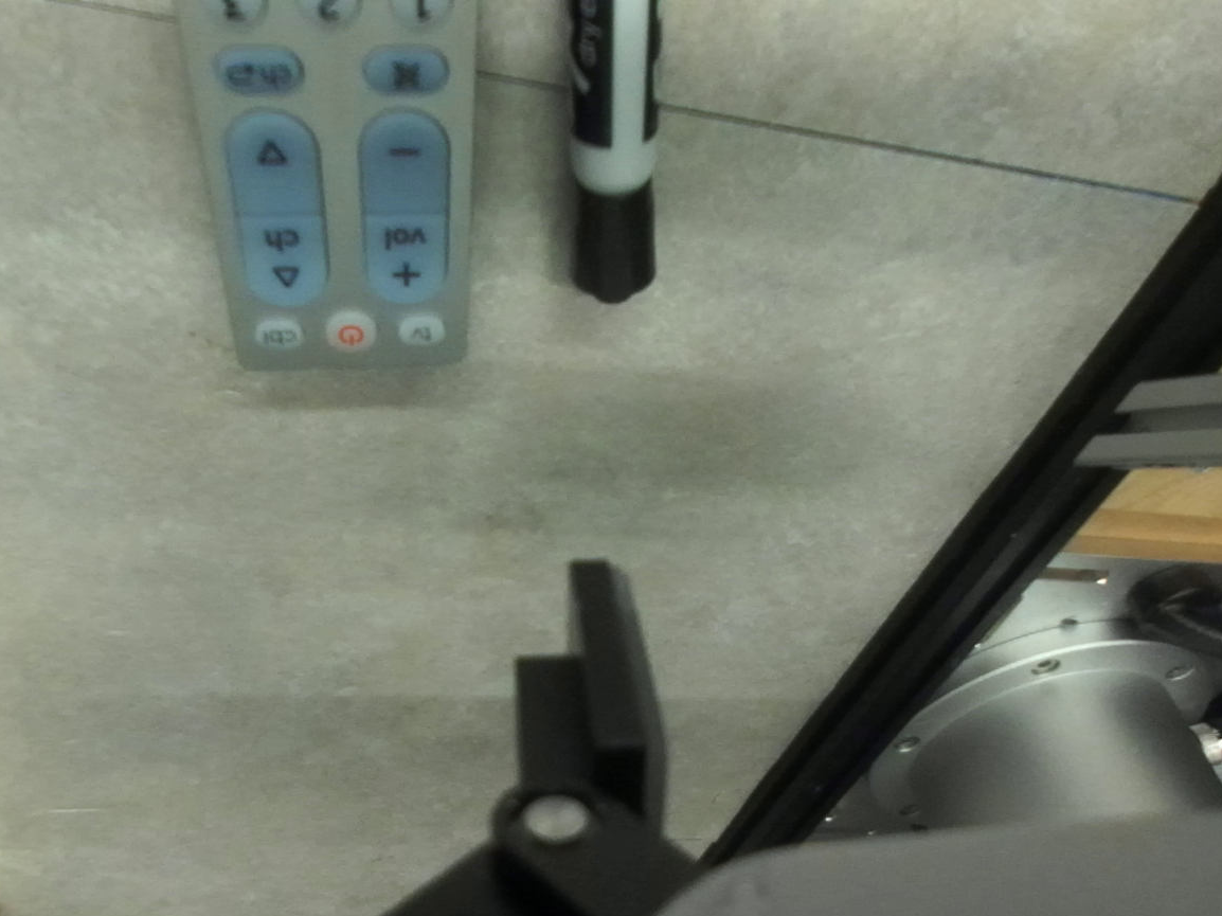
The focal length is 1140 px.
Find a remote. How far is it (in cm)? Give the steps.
Pixel: (339, 214)
Edge pixels: (208, 184), (471, 184)
Apparent size = 471 - 208 = 263 px
Real size ~ 4.6 cm
Depth = focal length * real size / apparent size = 1140 * 4.6 / 263 = 19.9 cm
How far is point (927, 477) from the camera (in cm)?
31.5
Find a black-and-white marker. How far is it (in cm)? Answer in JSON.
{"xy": [613, 169], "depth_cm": 21.2}
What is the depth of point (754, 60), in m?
0.216
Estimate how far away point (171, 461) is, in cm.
27.6
